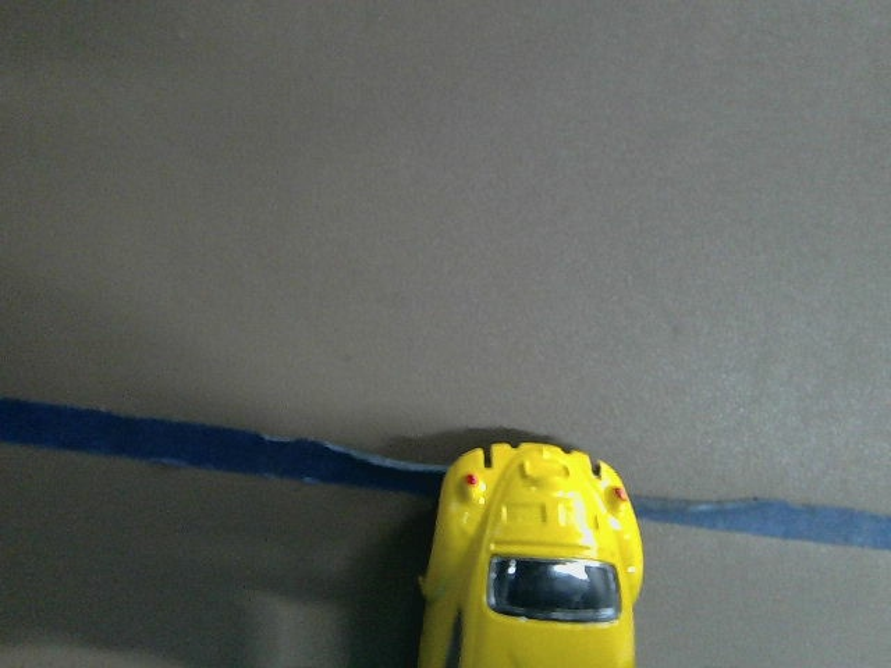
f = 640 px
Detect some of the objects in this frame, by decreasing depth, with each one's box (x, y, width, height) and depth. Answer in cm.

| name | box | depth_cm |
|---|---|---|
| blue tape strip | [0, 398, 891, 152] | 14.4 |
| yellow toy car | [419, 443, 224, 225] | 12.6 |

